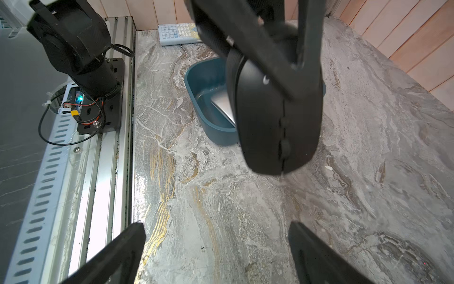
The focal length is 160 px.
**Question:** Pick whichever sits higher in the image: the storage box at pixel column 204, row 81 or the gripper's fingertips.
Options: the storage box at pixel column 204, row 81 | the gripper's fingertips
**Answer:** the storage box at pixel column 204, row 81

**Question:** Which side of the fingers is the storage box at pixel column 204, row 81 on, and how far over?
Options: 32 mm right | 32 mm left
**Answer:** 32 mm left

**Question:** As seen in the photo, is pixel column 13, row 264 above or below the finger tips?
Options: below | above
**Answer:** below

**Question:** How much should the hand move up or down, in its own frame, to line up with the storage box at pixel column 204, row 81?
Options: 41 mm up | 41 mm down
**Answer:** 41 mm up

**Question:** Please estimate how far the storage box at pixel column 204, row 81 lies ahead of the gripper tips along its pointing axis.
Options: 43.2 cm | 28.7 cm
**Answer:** 28.7 cm

